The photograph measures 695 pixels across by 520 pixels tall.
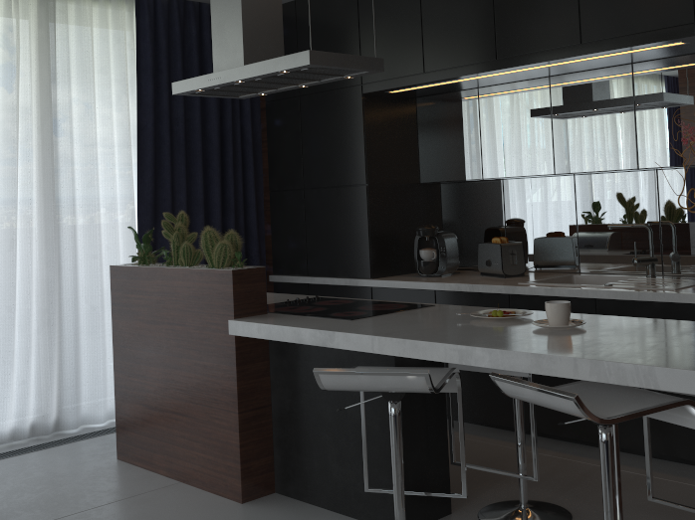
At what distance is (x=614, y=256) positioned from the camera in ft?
15.8

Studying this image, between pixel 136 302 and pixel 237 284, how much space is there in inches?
31.0

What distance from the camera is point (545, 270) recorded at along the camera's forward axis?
5.16 meters

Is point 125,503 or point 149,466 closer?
point 125,503

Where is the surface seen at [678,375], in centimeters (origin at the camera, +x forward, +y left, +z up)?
(227, -84, -29)

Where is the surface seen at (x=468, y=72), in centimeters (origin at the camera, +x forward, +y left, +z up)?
(460, -64, 100)

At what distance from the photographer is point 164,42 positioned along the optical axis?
534cm

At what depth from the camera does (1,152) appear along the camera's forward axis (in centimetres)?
479

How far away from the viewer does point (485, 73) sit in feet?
14.9

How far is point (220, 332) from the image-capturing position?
12.4ft

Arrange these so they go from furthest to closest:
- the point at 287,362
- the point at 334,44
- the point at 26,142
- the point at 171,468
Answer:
the point at 334,44, the point at 26,142, the point at 171,468, the point at 287,362

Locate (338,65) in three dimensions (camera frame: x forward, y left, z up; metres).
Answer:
(3.68, 0.04, 0.83)

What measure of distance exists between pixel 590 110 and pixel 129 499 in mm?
2963

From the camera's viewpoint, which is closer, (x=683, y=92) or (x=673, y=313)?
(x=673, y=313)

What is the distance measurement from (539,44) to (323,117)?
1.63 meters

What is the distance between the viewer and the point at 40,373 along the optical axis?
16.3 feet

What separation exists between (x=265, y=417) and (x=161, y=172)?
7.03 feet

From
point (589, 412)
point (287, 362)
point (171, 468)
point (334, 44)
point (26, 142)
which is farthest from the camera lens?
point (334, 44)

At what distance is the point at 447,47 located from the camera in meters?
4.68

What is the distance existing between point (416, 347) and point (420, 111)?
286cm

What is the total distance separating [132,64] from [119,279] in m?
1.58

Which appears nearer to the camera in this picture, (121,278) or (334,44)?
(121,278)

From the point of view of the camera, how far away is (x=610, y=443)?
2541mm
